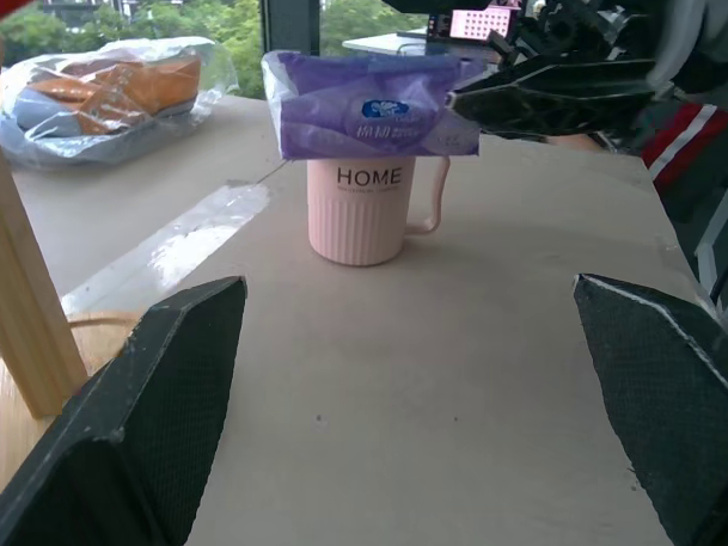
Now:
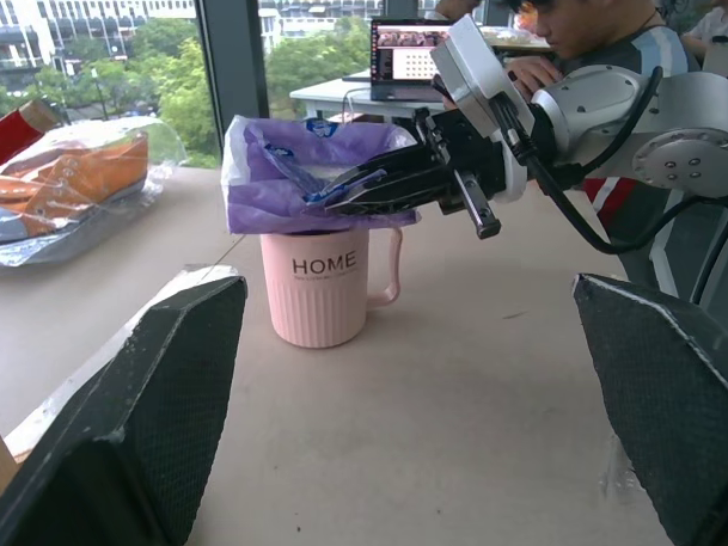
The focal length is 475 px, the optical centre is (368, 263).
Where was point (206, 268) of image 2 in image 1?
[247, 186]
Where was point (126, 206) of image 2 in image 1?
[175, 122]
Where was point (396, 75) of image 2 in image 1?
[453, 33]
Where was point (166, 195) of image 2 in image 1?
[214, 118]
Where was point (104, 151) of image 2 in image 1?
[158, 66]
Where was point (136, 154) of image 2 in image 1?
[189, 72]
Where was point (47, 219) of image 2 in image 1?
[100, 120]
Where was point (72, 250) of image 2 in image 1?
[123, 153]
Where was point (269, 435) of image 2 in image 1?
[297, 334]
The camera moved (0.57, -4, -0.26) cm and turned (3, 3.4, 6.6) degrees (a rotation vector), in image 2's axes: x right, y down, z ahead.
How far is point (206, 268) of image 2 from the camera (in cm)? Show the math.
In image 1: (247, 186)
Lens distortion: small
Without the rotation = (247, 186) rotated by (-3, -3.4, -6.6) degrees = (211, 226)
Parallax in y = 226 - 268 = -42 px
Pixels from centre = 226 - 263 = -37 px
Depth = (focal length * move down - pixels from centre * move ahead) / parallax = (475 * (-4) - (-37) * (-0.26)) / (-42) = (-1900 - 9.62) / (-42) = -1909.62 / (-42) = 45.5 cm
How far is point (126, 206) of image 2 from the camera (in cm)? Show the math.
In image 1: (175, 122)
Lens distortion: small
Without the rotation = (175, 122) rotated by (-3, -3.4, -6.6) degrees = (130, 170)
Parallax in y = 170 - 206 = -36 px
Pixels from centre = 170 - 263 = -93 px
Depth = (focal length * move down - pixels from centre * move ahead) / parallax = (475 * (-4) - (-93) * (-0.26)) / (-36) = (-1900 - 24.18) / (-36) = -1924.18 / (-36) = 53.4 cm
